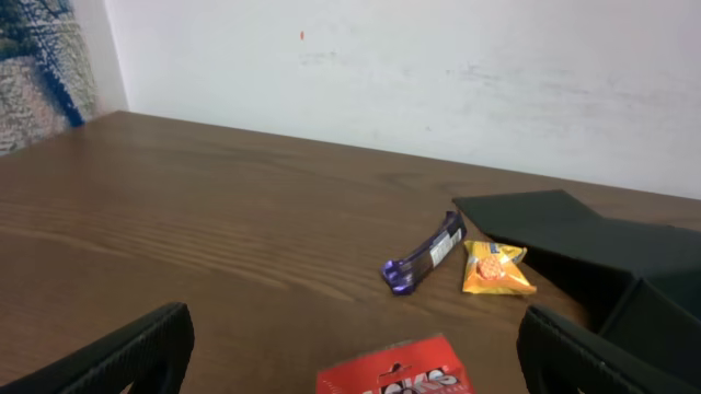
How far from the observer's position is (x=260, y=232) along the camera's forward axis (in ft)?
1.298

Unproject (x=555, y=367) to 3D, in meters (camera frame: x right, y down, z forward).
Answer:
(0.045, 0.038, 0.079)

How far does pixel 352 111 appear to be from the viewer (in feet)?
2.016

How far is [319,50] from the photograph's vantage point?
58.0 cm

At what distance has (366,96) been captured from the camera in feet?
1.964

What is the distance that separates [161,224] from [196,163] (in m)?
0.152

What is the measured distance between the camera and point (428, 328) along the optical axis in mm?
304

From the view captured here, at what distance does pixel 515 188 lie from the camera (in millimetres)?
543

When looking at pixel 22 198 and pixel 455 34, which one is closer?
pixel 22 198

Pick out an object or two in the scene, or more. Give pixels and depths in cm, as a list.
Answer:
- purple bar (425,254): 34.3 cm

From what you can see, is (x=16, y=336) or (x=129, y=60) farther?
(x=129, y=60)

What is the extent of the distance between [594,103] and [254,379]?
590mm

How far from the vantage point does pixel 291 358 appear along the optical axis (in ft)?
0.880

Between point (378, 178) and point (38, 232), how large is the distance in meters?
0.404

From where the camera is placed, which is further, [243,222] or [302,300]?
[243,222]

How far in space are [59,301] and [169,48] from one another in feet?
1.617

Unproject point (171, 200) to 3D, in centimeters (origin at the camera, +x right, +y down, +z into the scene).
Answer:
(-22.3, 0.4, 43.3)

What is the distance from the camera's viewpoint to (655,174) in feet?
1.868
